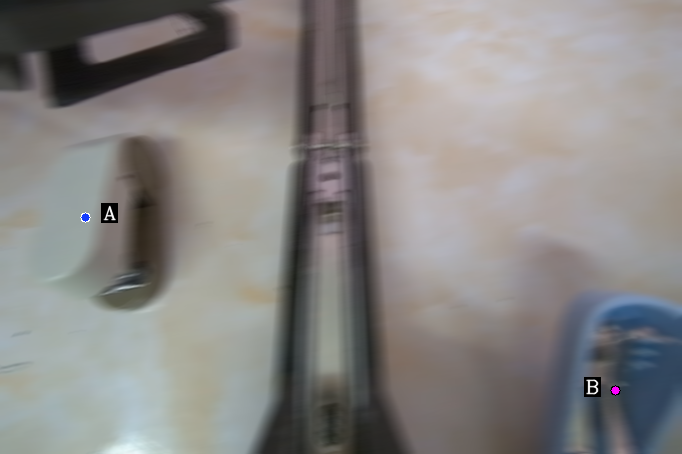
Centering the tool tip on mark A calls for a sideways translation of 79 millimeters left.
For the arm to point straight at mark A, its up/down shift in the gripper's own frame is 37 millimeters up.
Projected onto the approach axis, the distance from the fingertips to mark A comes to 32 millimeters.
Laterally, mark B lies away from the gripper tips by 84 millimeters right.
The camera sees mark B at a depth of 92 millimeters.
